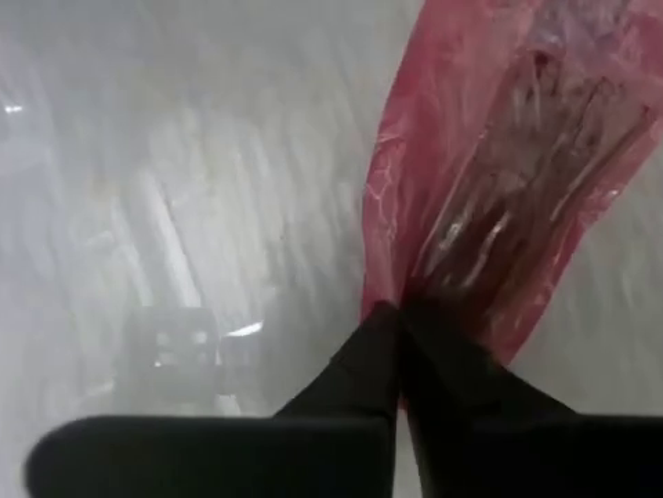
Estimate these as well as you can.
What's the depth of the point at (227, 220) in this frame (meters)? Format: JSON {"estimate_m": 0.096}
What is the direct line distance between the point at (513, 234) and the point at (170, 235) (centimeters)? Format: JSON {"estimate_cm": 7.6}
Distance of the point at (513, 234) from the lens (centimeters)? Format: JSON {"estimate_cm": 10.2}
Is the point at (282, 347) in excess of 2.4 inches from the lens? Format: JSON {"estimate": true}
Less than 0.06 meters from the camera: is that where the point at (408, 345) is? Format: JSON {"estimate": false}
